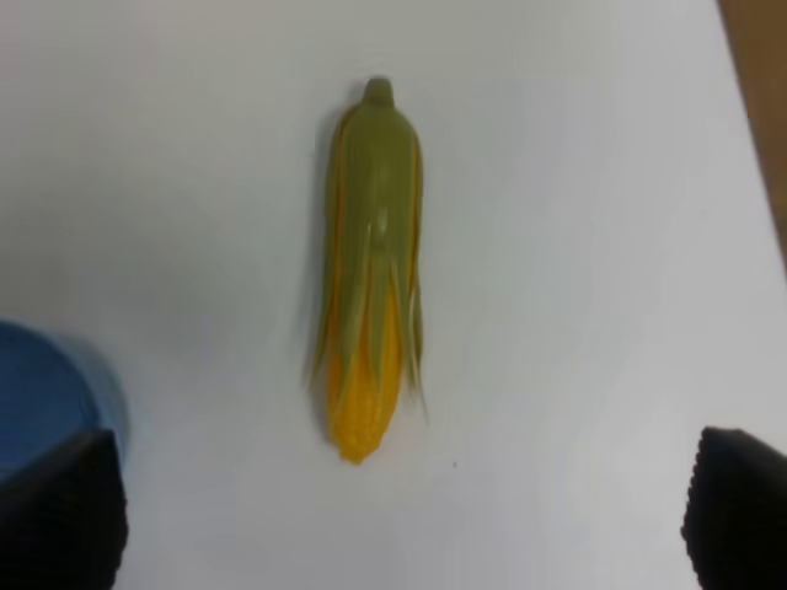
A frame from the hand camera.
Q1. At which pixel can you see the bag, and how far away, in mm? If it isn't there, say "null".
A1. null

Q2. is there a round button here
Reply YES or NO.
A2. NO

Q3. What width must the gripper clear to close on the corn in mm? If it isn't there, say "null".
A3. 49

